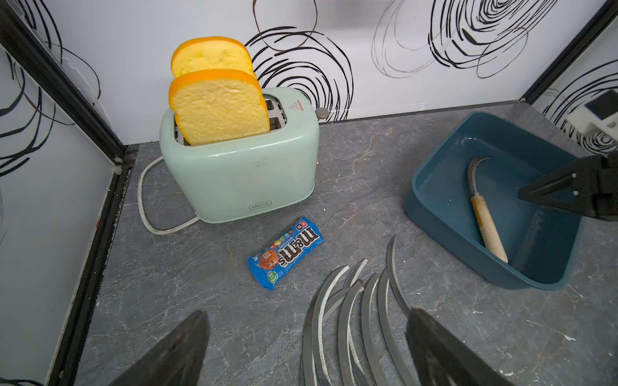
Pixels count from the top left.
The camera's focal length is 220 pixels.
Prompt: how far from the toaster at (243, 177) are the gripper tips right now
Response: 24.4 centimeters

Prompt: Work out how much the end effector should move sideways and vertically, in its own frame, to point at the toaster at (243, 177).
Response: 9.1 centimeters to the left and 3.1 centimeters down

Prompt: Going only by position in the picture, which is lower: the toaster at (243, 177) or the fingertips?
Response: the fingertips

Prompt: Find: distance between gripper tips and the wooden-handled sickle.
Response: 43.1 centimeters

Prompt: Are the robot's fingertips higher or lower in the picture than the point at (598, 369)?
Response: higher

